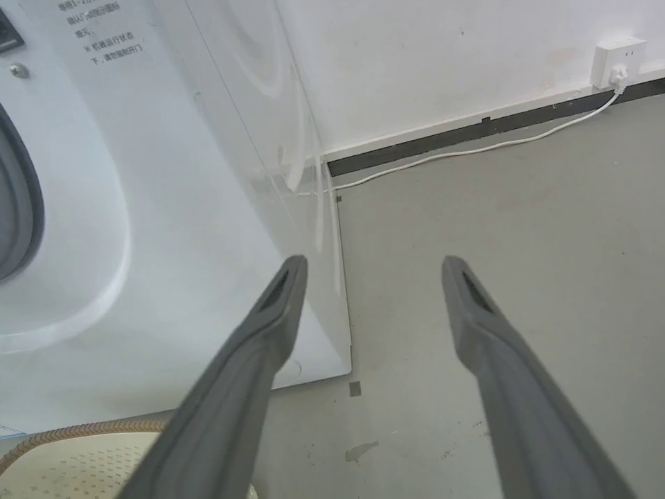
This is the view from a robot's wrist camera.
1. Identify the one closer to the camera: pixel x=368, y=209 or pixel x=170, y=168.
Pixel x=170, y=168 is in front.
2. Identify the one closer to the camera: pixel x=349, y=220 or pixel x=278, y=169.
Pixel x=278, y=169 is in front.
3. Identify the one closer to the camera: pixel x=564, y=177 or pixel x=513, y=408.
Pixel x=513, y=408 is in front.
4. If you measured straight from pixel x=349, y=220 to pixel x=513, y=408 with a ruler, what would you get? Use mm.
682 millimetres
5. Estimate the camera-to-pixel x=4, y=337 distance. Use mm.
Depth: 381 millimetres.
